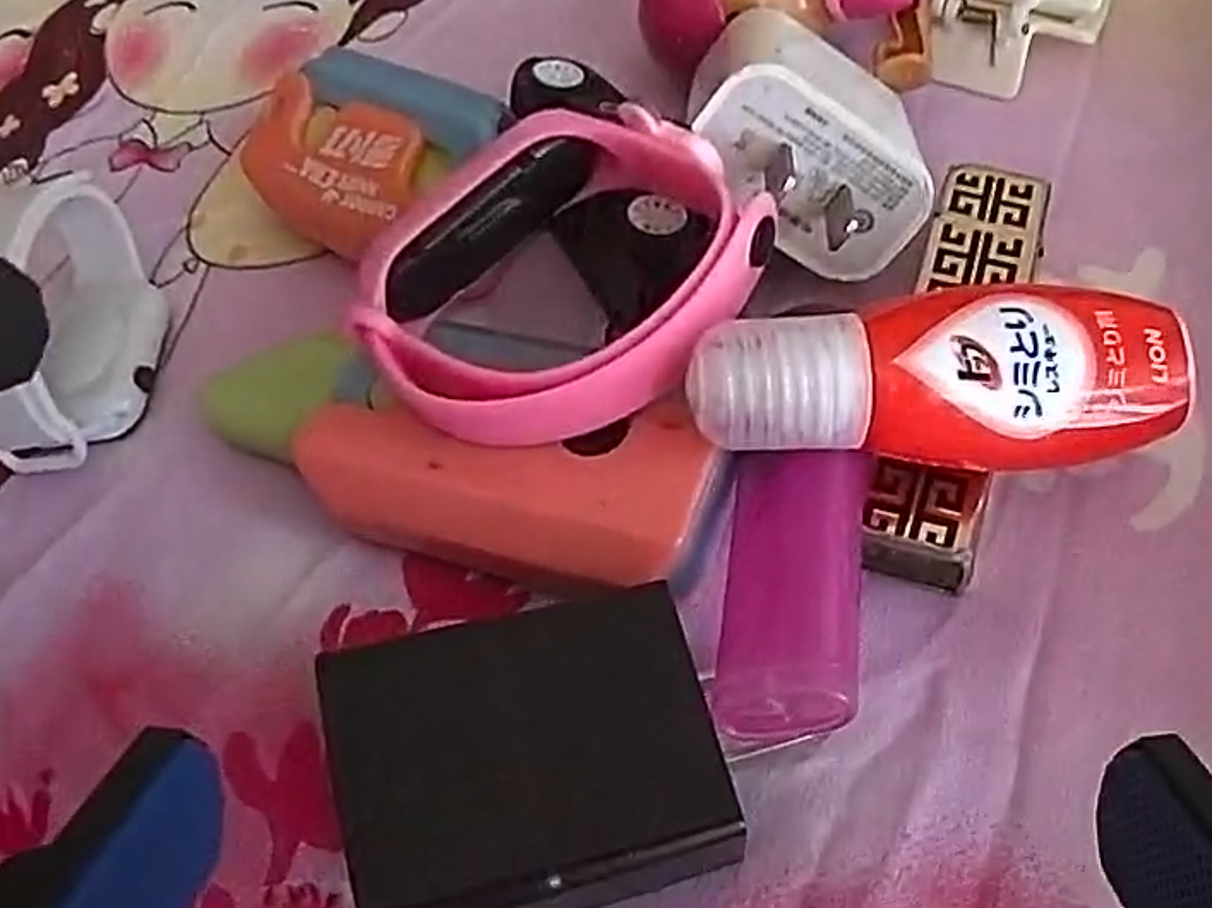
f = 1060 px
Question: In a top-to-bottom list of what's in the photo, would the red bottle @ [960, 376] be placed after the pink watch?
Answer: yes

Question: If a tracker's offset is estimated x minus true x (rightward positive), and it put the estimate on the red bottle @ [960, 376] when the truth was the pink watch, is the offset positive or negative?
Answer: positive

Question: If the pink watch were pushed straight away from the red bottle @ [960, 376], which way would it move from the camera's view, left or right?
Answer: left

